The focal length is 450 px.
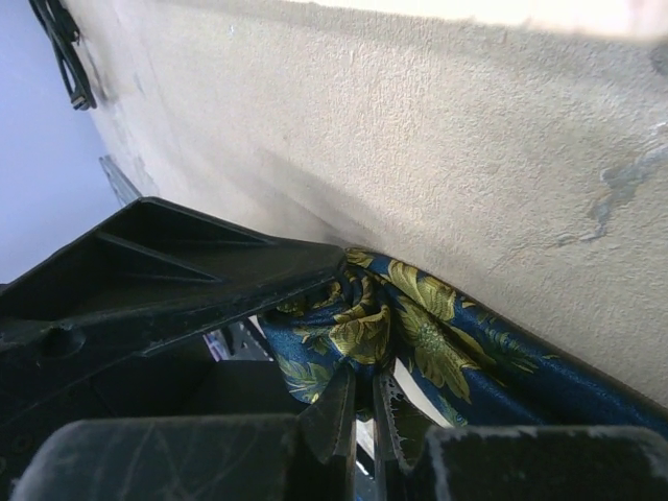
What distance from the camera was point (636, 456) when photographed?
3.0 centimetres

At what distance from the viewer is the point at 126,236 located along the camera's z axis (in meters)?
0.166

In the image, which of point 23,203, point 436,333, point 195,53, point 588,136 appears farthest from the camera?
point 23,203

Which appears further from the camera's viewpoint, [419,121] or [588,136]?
[419,121]

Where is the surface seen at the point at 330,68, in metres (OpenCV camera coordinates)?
(-0.001, -0.053, 0.133)

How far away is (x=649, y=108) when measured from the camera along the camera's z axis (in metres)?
0.066

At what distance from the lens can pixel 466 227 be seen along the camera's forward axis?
11.4 cm

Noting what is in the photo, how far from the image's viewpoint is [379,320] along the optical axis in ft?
0.464

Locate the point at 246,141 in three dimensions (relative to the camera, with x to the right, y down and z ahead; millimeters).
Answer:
(-39, -50, 213)

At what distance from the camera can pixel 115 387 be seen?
6.56 inches

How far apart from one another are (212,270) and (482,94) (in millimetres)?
97

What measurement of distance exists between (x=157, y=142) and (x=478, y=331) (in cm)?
32.6

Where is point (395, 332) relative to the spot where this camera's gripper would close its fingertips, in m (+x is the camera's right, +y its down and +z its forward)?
(0.011, -0.010, 0.009)

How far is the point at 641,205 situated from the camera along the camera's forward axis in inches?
2.92

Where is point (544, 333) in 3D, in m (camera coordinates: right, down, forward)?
(0.052, 0.021, 0.108)

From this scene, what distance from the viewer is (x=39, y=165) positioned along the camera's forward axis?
0.657 m

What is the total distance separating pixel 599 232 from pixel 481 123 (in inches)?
1.31

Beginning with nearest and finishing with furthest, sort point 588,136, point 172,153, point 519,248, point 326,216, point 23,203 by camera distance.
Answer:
point 588,136 → point 519,248 → point 326,216 → point 172,153 → point 23,203

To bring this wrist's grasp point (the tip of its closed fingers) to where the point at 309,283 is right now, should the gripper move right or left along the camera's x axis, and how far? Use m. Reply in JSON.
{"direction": "left", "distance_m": 0.018}

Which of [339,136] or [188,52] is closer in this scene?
[339,136]

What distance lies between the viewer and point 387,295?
152mm

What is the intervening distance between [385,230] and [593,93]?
8.2 cm

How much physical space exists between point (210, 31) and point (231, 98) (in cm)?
2.7

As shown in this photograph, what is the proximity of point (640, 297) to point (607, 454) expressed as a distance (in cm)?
6.5

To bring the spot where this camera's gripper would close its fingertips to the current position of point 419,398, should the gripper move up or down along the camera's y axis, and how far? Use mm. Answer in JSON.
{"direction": "down", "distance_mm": 20}

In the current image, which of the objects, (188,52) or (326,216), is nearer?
(326,216)

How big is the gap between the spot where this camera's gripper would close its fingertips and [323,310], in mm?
23
